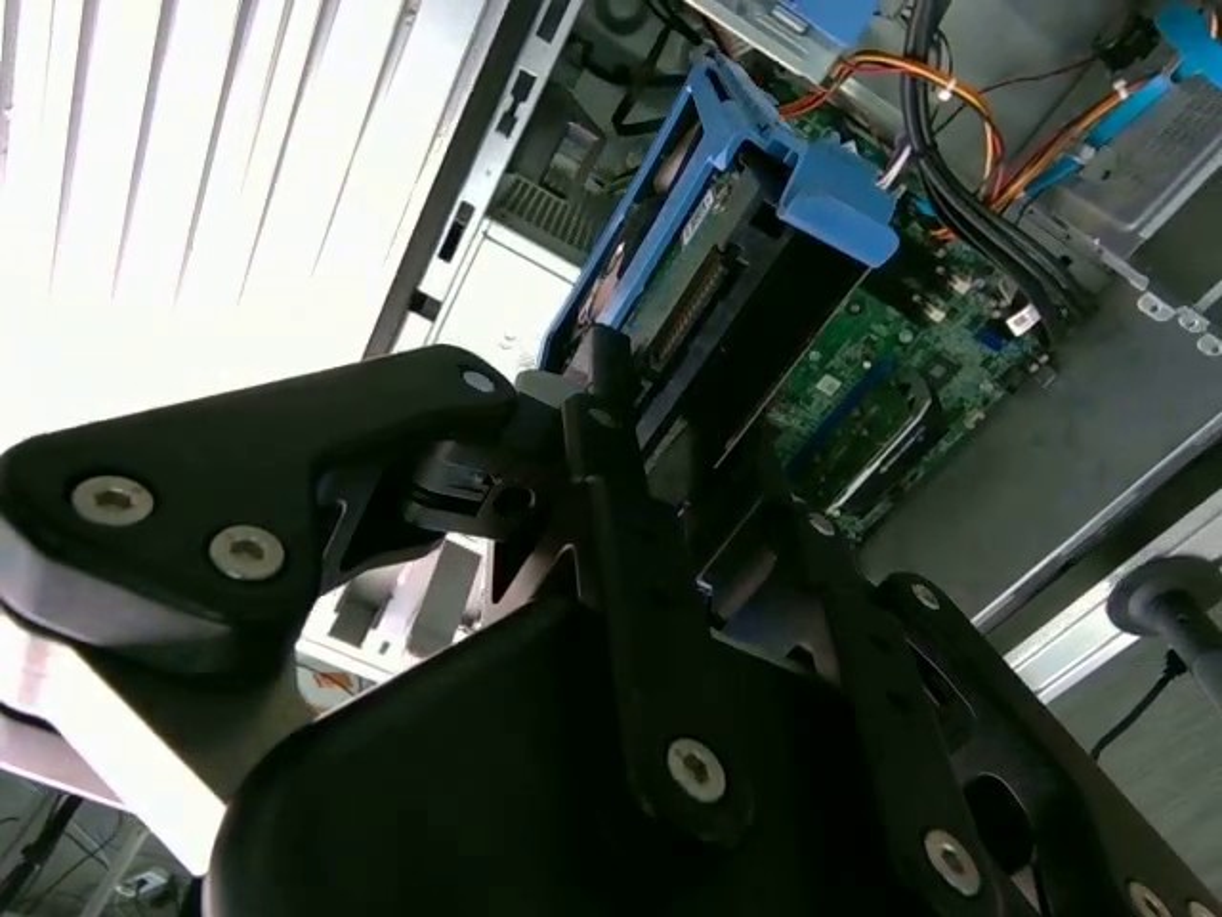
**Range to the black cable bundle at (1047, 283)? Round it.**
15 inches.

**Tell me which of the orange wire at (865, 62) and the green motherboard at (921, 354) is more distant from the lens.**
The green motherboard.

